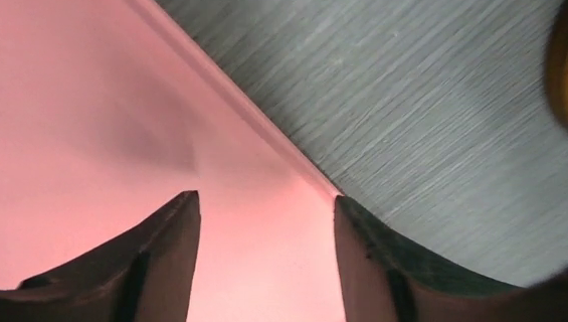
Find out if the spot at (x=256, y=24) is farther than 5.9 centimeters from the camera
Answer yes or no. Yes.
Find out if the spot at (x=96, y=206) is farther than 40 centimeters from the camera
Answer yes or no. No.
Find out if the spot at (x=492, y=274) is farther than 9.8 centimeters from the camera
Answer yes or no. Yes.
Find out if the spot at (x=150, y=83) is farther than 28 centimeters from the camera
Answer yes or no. No.
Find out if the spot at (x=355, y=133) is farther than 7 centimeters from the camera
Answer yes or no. Yes.
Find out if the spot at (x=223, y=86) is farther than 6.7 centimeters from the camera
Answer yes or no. Yes.
